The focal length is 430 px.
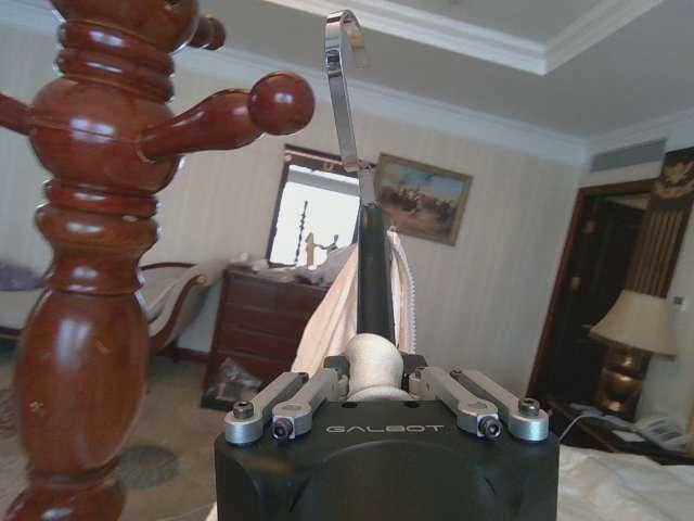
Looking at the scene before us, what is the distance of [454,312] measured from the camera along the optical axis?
3716 millimetres

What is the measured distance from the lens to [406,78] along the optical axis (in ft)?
10.271

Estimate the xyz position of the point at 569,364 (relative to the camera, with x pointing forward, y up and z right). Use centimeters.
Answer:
(362.2, -83.4, 188.0)

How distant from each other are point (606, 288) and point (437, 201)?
158.9cm

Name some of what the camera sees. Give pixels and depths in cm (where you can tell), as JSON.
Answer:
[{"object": "wooden stand", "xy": [88, 272], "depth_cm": 25.8}, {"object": "clothes hanger", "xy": [372, 286]}]

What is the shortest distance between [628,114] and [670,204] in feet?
2.389

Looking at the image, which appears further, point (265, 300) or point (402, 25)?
point (265, 300)

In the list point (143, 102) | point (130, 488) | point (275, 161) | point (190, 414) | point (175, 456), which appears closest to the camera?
point (143, 102)

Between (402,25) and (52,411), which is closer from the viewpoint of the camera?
(52,411)

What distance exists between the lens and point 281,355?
3.113m

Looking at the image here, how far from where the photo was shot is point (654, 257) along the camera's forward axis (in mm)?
2701

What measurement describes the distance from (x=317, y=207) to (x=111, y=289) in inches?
128.09

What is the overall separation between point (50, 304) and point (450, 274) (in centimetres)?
357.4

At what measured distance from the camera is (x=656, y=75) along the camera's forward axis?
2.328m

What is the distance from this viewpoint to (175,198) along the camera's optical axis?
3393 millimetres

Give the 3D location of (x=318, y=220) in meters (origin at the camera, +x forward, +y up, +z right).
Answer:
(3.495, 0.370, -0.252)

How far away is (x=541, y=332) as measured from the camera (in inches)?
149.47

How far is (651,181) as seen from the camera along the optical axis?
2.880 metres
